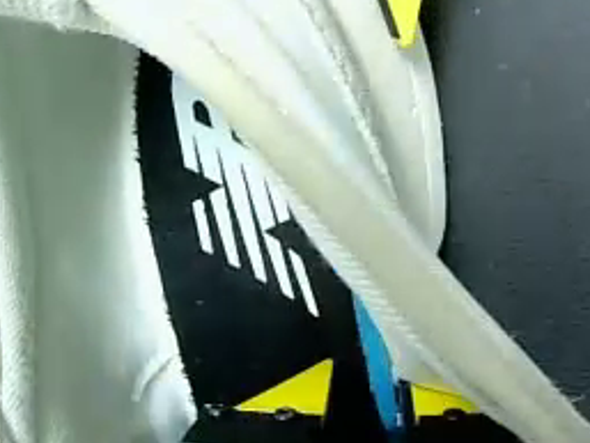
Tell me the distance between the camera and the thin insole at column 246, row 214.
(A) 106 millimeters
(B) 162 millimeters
(A) 106 millimeters
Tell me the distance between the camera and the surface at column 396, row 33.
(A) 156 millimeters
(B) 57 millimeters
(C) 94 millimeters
(C) 94 millimeters
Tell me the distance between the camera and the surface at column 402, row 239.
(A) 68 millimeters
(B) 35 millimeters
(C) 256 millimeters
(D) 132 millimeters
(A) 68 millimeters
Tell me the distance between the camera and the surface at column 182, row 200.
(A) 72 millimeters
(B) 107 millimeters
(B) 107 millimeters
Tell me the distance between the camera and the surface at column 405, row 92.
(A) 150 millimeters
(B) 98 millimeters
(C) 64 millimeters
(B) 98 millimeters
